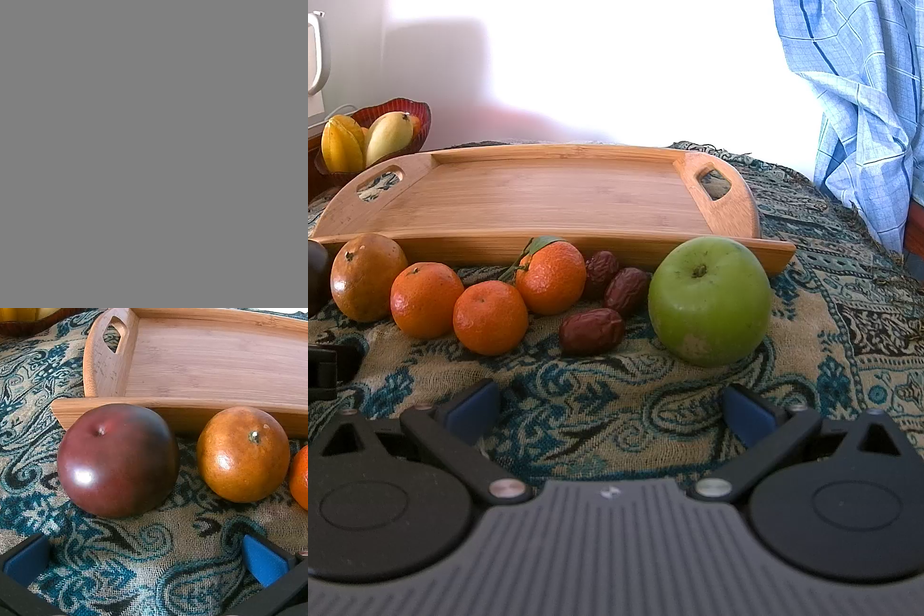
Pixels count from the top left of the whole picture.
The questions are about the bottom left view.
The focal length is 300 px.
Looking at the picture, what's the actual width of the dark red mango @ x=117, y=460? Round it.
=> ~6 cm.
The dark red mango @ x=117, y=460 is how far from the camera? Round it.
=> ~14 cm.
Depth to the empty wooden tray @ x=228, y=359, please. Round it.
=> ~27 cm.
